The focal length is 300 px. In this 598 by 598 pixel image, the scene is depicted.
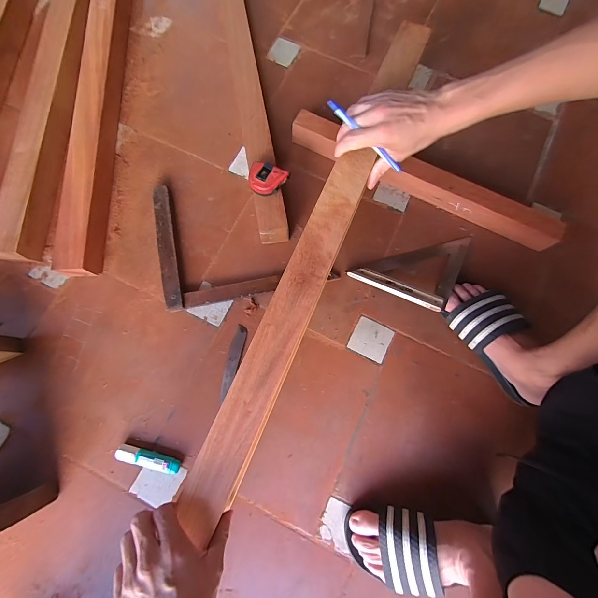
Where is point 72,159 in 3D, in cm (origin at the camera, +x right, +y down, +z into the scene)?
(-43.2, -26.6, 56.6)

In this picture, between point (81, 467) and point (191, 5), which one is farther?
point (191, 5)

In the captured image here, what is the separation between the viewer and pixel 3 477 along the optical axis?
49.1 cm

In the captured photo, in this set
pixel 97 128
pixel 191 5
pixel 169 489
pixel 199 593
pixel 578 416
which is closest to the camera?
pixel 199 593

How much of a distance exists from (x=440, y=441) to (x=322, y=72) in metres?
0.823

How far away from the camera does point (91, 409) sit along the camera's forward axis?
51.8cm

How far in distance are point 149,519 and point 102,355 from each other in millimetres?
317

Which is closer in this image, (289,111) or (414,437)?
(414,437)

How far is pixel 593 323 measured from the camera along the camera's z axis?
0.351m

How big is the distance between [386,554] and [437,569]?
68mm

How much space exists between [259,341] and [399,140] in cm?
33.0

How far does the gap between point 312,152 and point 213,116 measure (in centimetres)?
23.8

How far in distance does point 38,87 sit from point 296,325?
0.743 m

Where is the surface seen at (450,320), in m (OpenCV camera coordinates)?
(0.276, 0.040, 0.542)

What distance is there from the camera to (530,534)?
326 millimetres

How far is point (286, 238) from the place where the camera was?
23.41 inches

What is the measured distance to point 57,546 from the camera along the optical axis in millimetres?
470

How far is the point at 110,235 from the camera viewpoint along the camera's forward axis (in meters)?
0.587

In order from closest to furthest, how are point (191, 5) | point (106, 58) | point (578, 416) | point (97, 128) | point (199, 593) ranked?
point (199, 593) → point (578, 416) → point (97, 128) → point (106, 58) → point (191, 5)

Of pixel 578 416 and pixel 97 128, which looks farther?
pixel 97 128

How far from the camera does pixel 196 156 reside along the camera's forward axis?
63.6cm

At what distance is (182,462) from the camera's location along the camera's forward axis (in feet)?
1.641

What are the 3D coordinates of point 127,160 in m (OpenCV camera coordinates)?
(-0.363, -0.293, 0.629)
